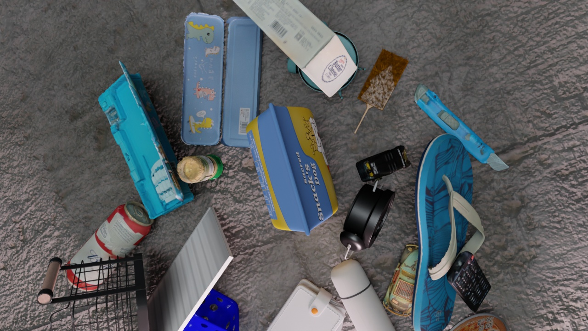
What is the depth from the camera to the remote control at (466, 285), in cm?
56.8
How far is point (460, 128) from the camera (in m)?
0.606
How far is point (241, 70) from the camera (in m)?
0.658
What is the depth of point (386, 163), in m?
0.595
